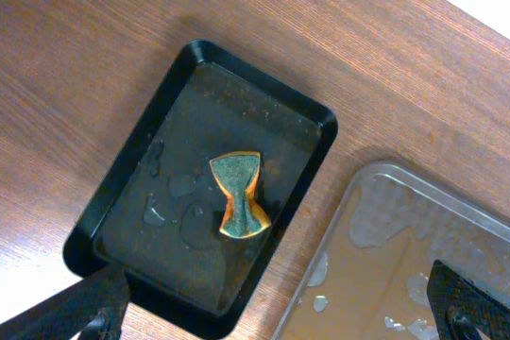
Prompt: How deep is the sponge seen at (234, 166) relative to the fingertips, in the gripper's pointing direction? (in centimeters) No need to be exact.
Response: 23 centimeters forward.

Prompt: how much do we shift the wrist sideways to center the fingers on the sponge
(in centimeters) No need to be exact.
Response: Estimate: 5 centimeters left.

